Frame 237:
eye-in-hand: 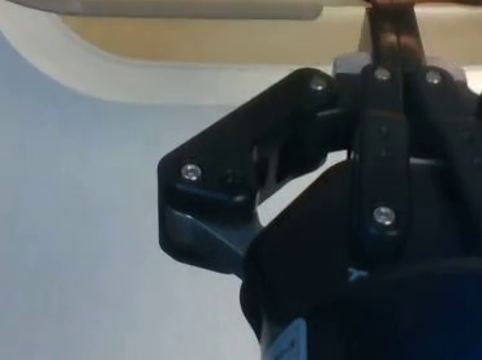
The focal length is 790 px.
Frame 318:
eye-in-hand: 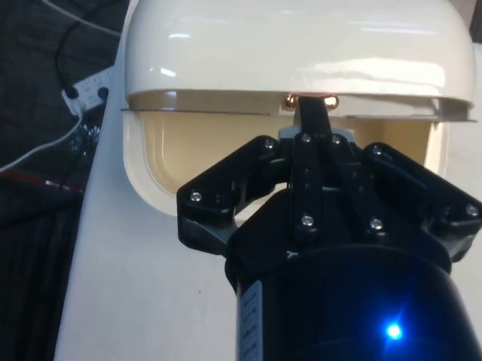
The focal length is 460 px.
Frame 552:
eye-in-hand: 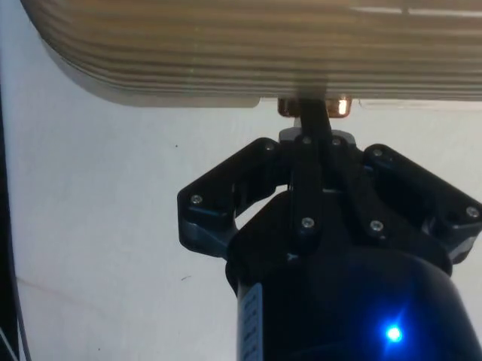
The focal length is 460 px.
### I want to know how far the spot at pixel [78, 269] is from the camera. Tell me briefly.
24.3 inches or so.

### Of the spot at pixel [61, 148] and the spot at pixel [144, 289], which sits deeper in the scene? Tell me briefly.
The spot at pixel [144, 289].

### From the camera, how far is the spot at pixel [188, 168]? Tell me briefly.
Approximately 20.7 inches.

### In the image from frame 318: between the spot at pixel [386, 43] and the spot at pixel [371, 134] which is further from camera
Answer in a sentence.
The spot at pixel [371, 134] is the more distant one.

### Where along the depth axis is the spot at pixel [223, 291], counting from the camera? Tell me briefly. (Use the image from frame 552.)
Depth: 26.0 inches.

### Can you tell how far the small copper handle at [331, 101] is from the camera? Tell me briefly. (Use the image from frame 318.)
About 14.3 inches.

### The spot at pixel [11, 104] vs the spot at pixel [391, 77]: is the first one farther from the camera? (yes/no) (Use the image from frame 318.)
yes

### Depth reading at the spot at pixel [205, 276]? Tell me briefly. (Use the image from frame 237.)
Close to 21.4 inches.

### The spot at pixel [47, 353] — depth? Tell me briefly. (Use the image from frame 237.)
Roughly 22.3 inches.

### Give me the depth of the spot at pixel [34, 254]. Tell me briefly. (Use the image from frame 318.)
Somewhere near 50.6 inches.

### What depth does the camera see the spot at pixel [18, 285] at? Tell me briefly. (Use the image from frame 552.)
Maybe 24.9 inches.

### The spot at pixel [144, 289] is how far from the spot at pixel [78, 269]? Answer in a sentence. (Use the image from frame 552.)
They're about 3.7 inches apart.

